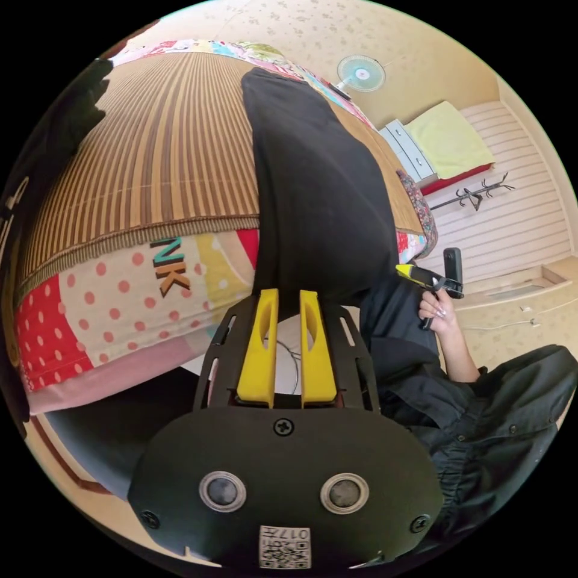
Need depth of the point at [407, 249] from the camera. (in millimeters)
about 561 mm
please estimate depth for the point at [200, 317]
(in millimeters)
about 164 mm
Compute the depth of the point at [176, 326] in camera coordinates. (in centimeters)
about 15 cm
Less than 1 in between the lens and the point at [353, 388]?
no
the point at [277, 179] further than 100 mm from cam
yes
